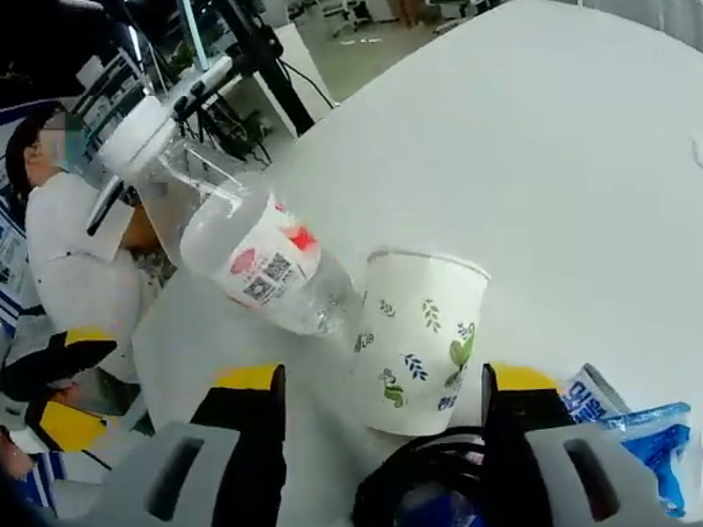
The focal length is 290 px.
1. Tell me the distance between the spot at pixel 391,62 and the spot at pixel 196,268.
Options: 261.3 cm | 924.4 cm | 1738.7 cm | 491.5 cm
261.3 cm
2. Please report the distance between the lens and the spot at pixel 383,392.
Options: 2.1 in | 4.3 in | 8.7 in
4.3 in
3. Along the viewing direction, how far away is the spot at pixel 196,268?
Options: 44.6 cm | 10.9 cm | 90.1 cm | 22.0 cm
10.9 cm
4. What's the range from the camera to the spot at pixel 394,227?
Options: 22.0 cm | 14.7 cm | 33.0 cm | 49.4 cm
22.0 cm
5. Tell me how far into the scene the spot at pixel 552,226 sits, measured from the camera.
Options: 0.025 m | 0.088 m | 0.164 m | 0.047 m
0.164 m
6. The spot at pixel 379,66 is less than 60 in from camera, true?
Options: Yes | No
No
